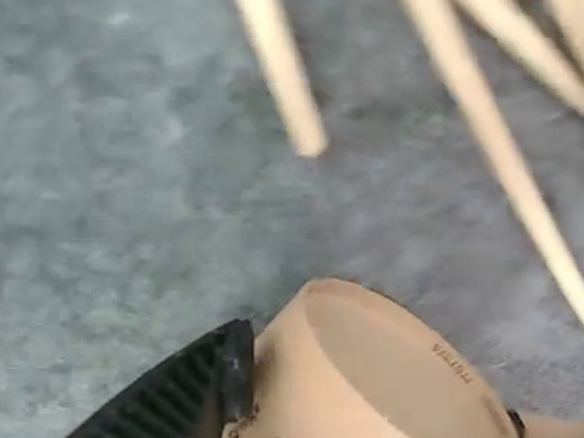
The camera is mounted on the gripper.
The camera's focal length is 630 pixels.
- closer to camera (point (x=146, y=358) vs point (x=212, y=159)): point (x=212, y=159)
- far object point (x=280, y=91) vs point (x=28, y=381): point (x=28, y=381)
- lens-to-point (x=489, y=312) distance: 15.9 cm
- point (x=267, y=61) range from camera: 10.7 cm
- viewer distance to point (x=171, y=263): 13.5 cm
